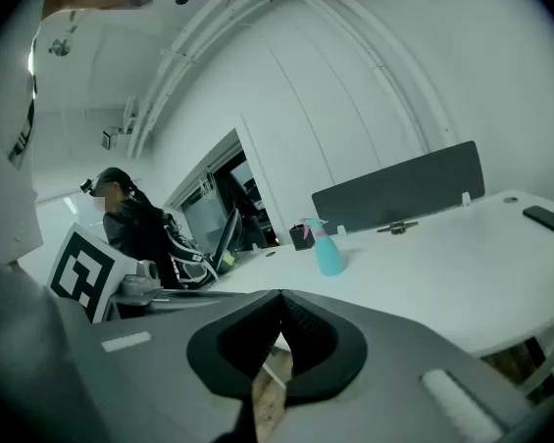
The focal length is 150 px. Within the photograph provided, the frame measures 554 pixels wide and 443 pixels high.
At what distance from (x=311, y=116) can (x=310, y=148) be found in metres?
0.22

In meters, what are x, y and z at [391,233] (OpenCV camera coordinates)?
(0.458, 0.054, 0.500)

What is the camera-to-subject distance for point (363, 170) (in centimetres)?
76.9

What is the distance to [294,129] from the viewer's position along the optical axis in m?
0.89

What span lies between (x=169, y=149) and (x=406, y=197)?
267.8 cm

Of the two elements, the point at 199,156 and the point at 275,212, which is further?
the point at 199,156

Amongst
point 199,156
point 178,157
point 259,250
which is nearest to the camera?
point 259,250

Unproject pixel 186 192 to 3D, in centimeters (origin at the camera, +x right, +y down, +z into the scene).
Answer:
(-136.5, -42.3, 201.8)

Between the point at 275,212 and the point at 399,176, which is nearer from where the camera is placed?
the point at 399,176

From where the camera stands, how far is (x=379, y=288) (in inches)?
11.80

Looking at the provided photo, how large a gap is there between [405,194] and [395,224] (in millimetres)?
144

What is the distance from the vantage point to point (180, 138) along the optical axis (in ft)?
5.09

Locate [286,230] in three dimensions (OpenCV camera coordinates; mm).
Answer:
(77, 74, 1160)

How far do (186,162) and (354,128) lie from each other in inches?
71.60

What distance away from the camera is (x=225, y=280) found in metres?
0.74

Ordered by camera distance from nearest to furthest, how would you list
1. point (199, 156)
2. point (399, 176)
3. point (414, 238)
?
point (414, 238), point (399, 176), point (199, 156)

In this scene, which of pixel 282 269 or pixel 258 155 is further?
pixel 258 155

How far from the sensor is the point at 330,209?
2.286 feet

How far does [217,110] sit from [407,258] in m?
1.72

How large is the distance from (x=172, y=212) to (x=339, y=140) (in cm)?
289.3

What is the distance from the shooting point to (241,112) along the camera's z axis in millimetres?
1037

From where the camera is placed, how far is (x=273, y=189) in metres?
1.12

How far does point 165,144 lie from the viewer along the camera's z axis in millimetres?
1815
